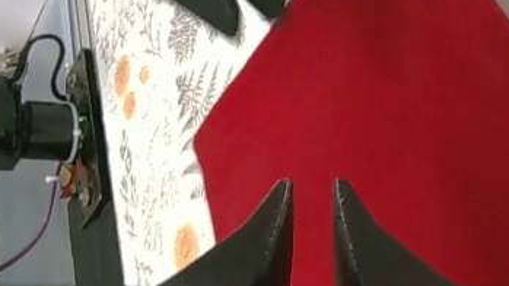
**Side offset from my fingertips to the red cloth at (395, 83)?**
36 millimetres right.

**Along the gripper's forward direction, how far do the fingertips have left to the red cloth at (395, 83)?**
The red cloth at (395, 83): 94 millimetres.

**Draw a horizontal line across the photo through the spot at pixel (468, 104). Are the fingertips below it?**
Yes.

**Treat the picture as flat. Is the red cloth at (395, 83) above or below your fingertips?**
The red cloth at (395, 83) appears above the fingertips in the picture.

